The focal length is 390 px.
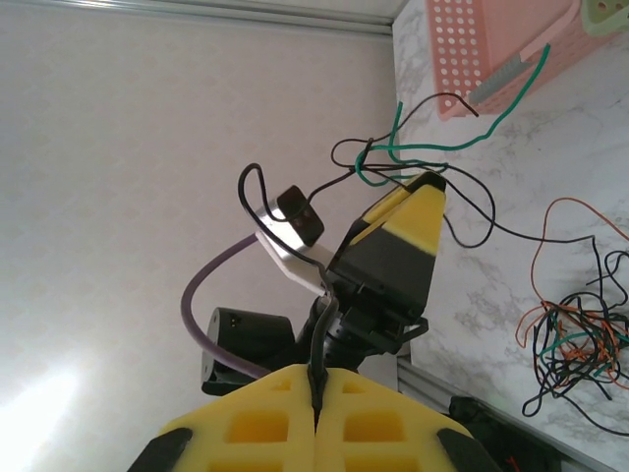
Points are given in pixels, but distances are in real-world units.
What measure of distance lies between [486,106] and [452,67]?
3.06 inches

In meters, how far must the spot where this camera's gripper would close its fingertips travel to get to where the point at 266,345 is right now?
0.196

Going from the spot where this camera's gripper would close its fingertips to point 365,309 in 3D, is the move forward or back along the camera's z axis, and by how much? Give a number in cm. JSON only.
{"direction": "forward", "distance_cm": 15.7}

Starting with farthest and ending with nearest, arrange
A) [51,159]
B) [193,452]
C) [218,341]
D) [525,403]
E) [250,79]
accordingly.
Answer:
[250,79] → [51,159] → [525,403] → [218,341] → [193,452]

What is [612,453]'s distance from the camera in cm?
36.7

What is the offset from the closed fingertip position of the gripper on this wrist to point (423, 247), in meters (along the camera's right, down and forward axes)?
(0.064, -0.031, 0.136)

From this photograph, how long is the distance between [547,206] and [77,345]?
0.758m

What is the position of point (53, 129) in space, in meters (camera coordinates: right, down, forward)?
(-0.476, -0.200, 0.701)

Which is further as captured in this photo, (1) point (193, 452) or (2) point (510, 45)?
(2) point (510, 45)

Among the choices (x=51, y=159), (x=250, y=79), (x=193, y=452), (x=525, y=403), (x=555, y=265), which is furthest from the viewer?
(x=250, y=79)

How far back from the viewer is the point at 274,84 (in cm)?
80.9

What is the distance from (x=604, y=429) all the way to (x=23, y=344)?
2.716 ft

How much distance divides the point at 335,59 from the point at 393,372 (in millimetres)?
688

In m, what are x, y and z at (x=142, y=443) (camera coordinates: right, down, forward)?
(-0.314, 0.373, 0.700)

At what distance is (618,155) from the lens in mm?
352

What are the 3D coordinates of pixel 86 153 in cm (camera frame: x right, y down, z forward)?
(-41.9, -15.7, 70.9)

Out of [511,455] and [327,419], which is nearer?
[327,419]

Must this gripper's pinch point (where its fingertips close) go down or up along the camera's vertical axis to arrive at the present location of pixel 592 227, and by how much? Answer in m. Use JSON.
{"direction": "up", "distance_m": 0.047}

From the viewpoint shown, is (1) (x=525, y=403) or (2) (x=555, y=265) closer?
(2) (x=555, y=265)

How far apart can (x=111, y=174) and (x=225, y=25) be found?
383mm

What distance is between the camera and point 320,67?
2.746ft

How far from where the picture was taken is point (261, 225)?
27.3 centimetres

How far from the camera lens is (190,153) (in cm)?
75.4

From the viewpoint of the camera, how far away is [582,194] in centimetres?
38.9

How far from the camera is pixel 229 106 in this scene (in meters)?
0.782

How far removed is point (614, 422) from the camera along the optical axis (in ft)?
1.193
